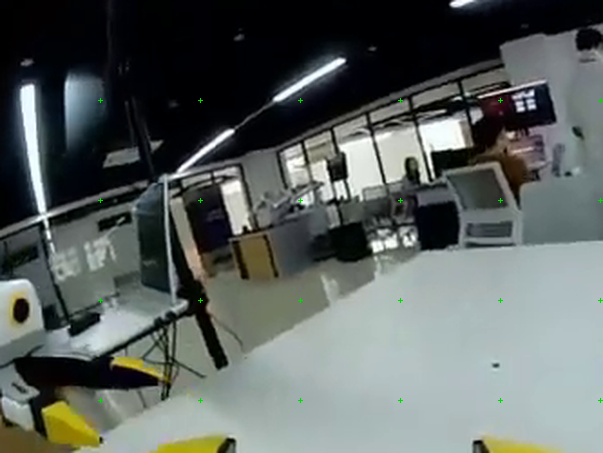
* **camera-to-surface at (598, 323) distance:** 42 cm
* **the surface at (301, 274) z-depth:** 526 cm
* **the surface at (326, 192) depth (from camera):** 581 cm
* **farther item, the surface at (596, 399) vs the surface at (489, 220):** the surface at (489, 220)
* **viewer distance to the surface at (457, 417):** 36 cm
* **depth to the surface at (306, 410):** 48 cm
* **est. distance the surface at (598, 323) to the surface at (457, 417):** 28 cm
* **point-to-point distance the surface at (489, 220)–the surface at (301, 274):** 337 cm
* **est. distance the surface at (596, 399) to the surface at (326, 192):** 557 cm
